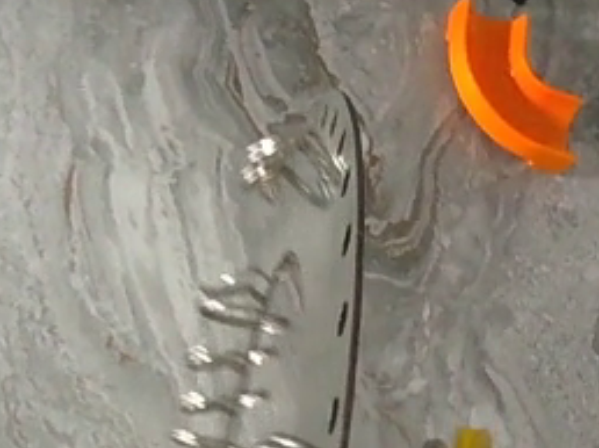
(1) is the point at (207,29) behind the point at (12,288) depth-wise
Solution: yes
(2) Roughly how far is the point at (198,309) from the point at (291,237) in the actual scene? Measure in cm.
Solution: 4.8 centimetres
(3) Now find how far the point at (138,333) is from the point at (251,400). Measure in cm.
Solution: 4.8 centimetres
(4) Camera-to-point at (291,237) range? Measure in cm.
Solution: 37.1 centimetres
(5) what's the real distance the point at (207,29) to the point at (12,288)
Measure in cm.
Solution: 13.1 centimetres
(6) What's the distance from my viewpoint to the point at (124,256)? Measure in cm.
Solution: 35.2 centimetres
